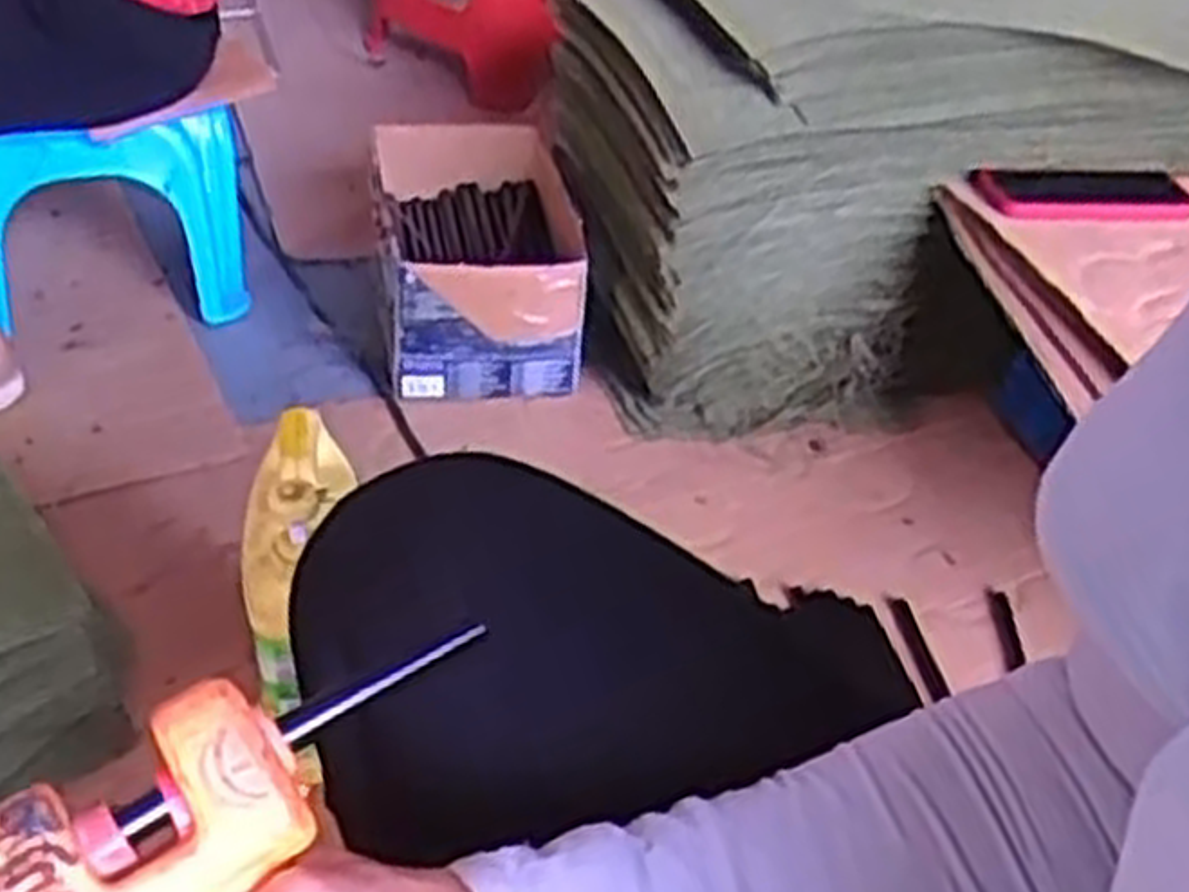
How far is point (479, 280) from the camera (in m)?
1.312
